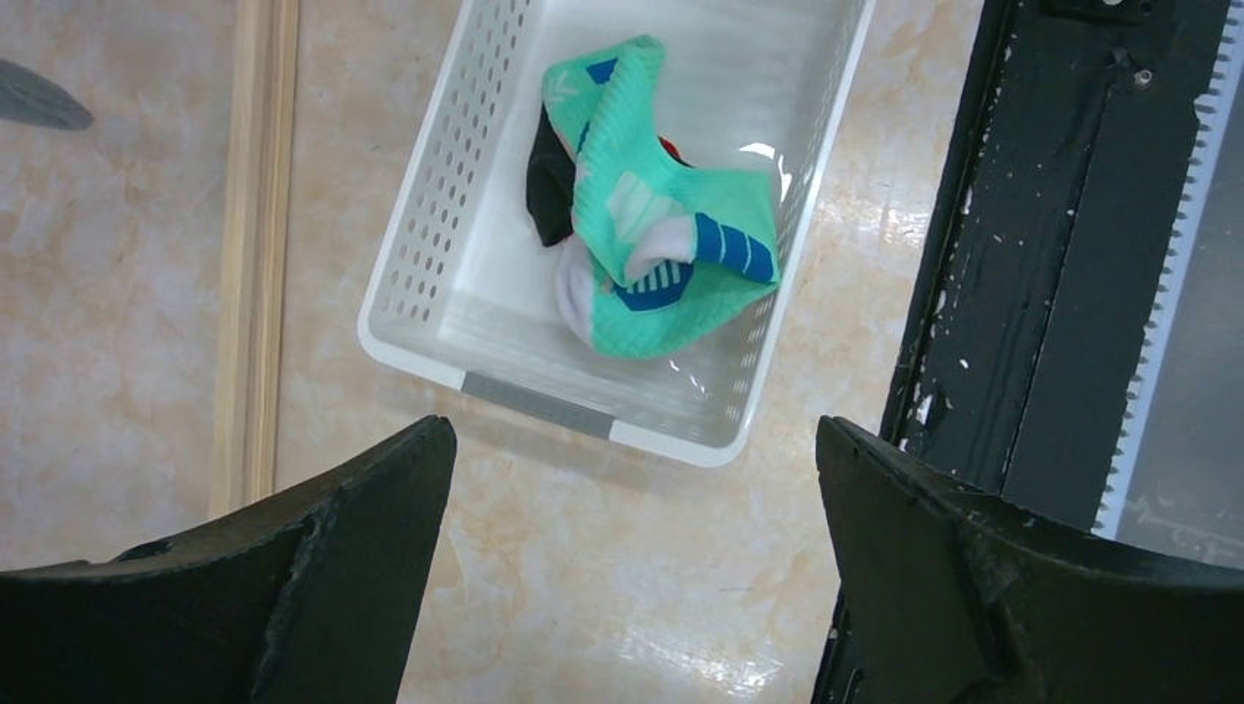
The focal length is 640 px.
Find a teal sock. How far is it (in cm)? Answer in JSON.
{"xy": [675, 231], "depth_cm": 31.3}
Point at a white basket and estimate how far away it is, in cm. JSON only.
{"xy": [459, 321], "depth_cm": 40.7}
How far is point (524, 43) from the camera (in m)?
0.405
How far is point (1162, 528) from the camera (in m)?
0.357
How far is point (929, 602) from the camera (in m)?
0.092
